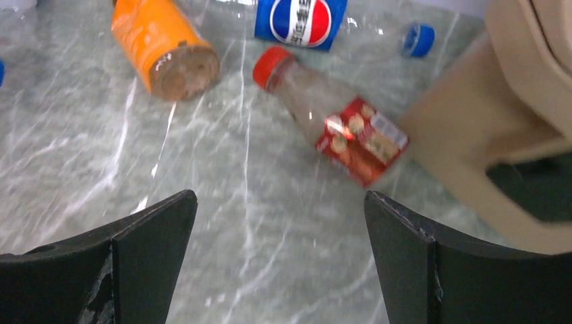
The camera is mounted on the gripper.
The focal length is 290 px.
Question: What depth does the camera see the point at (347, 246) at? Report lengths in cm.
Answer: 25.5 centimeters

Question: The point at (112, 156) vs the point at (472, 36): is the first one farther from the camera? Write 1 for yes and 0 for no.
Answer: 0

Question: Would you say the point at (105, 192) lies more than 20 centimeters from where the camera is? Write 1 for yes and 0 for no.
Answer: 1

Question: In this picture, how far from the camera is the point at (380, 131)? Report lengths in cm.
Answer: 22.6 centimeters

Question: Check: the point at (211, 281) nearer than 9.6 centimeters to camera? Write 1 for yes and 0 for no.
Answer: 0

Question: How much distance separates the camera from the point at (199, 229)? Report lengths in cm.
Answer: 24.3 centimeters

